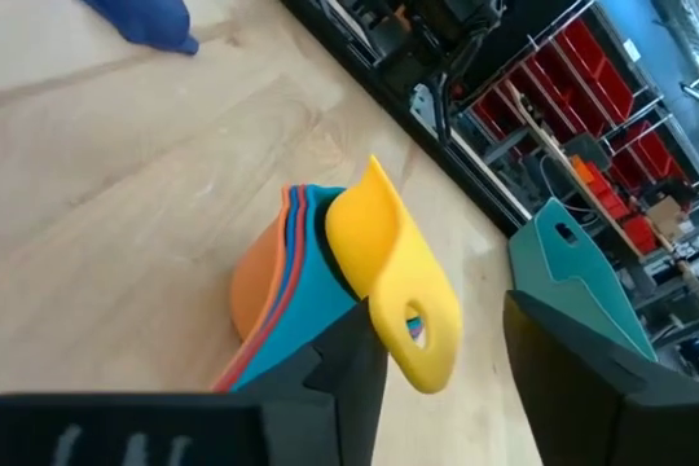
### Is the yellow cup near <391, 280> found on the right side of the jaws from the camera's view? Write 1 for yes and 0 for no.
0

